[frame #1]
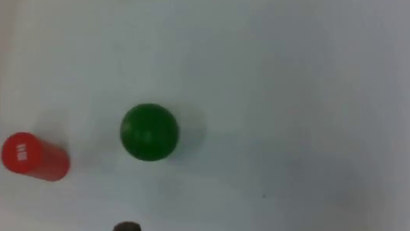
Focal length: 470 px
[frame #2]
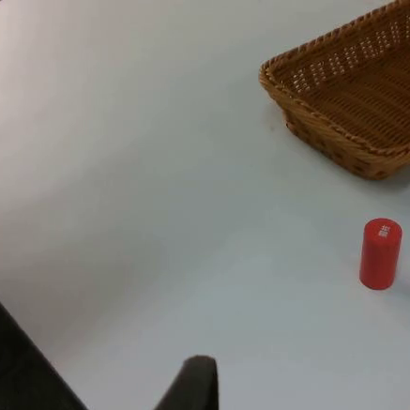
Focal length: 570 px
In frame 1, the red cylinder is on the left.
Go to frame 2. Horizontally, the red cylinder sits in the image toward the right.
